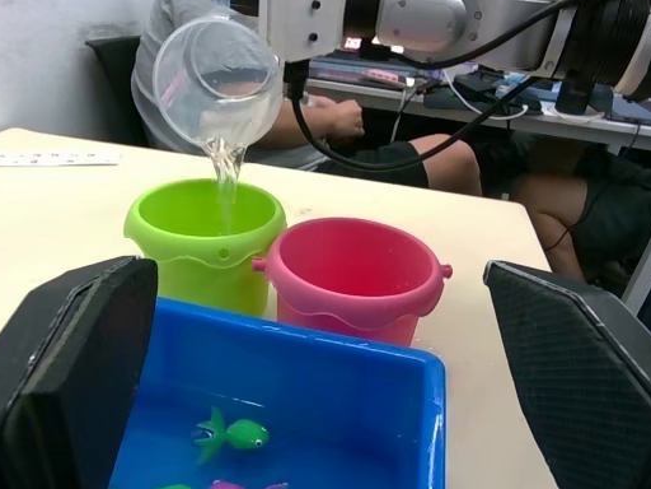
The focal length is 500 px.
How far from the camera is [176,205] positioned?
1.286ft

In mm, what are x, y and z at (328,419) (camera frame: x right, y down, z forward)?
(1, 96, 276)

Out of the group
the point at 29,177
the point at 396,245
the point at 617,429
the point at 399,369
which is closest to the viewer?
the point at 617,429

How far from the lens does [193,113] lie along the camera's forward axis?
341 mm

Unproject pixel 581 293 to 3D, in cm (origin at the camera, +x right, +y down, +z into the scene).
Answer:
(3.8, 0.7, 7.5)

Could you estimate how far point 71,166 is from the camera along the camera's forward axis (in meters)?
0.66

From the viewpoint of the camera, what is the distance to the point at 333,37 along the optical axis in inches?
13.08

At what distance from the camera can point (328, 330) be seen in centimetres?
28.8

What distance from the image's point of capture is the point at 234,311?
1.152 ft

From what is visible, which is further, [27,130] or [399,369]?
[27,130]

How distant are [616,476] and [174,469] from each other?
0.792 ft

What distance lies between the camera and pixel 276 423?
0.931 feet

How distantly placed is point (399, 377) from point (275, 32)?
0.22 meters

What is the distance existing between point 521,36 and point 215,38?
0.639 feet

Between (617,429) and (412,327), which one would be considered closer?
(617,429)

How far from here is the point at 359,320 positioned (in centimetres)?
28.3

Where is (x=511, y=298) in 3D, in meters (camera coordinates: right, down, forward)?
(0.033, 0.010, 0.091)

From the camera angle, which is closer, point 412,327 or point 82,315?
point 82,315

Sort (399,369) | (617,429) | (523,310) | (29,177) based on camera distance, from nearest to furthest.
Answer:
(617,429), (523,310), (399,369), (29,177)

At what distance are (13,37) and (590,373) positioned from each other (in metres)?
0.93

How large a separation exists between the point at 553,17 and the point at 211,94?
0.733ft

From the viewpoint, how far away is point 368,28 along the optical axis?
33.3cm
